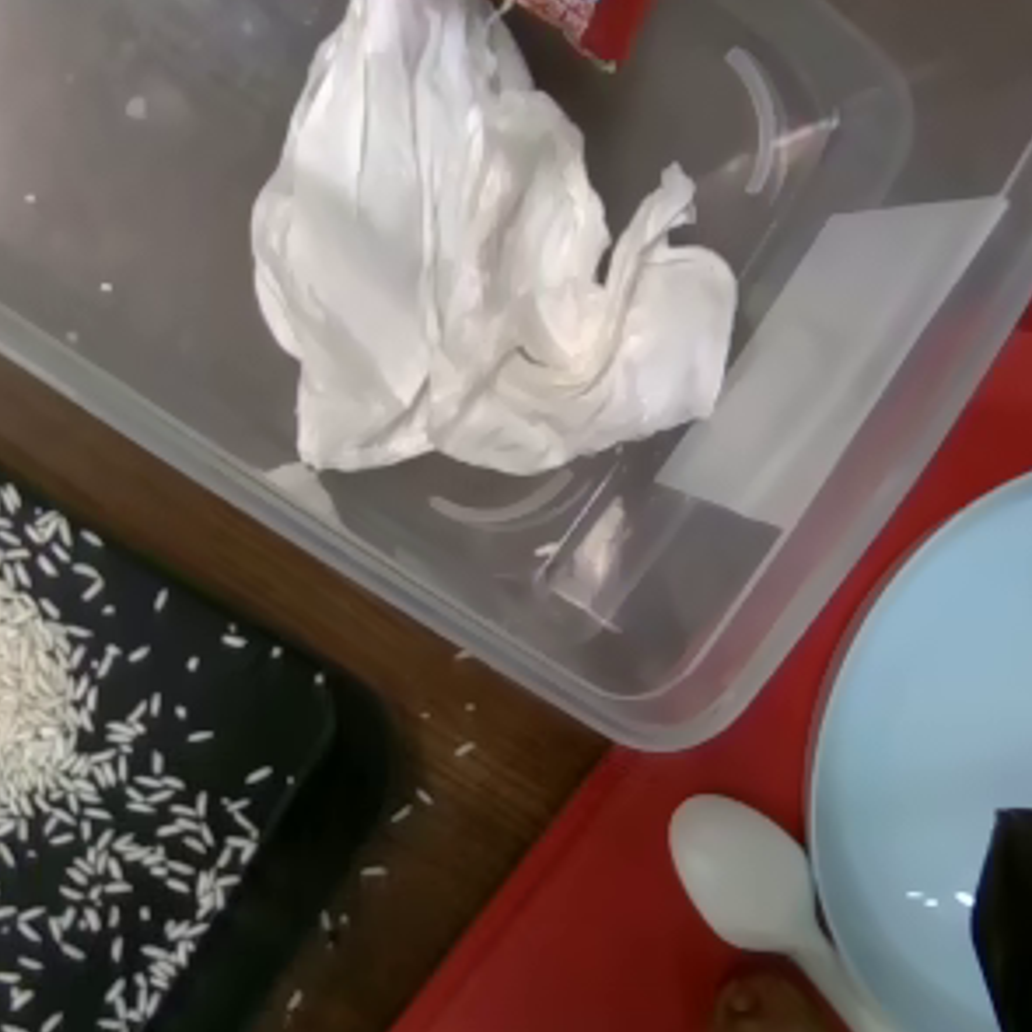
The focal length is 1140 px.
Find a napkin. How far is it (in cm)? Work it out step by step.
Pixel: (488, 278)
Endpoints: (274, 170), (735, 303)
Size in the image = √((735 − 274)² + (303 − 170)²) = 480 px
Real size ≈ 11.8 cm
Depth = focal length × real size / size in the image = 1140 × 11.8 / 480 = 28.0 cm
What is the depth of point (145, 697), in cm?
28.7
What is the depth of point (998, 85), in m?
0.25
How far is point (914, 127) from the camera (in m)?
0.30
